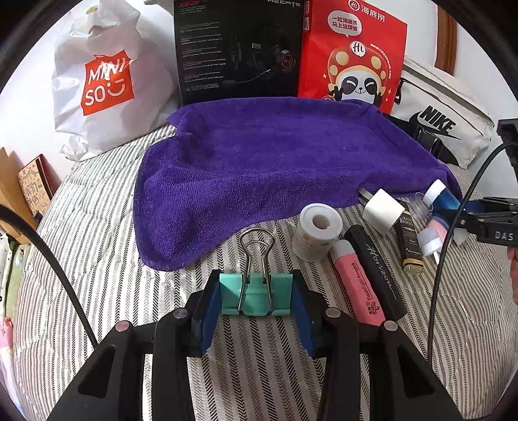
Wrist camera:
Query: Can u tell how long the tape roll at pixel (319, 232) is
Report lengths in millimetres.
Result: It measures roughly 40 millimetres.
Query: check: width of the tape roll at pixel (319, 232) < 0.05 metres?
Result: yes
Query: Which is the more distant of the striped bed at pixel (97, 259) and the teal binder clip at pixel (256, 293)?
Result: The striped bed is further.
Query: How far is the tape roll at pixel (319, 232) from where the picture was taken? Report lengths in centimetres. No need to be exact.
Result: Estimated at 11 centimetres.
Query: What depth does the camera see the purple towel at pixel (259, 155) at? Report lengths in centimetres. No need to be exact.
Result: Approximately 21 centimetres.
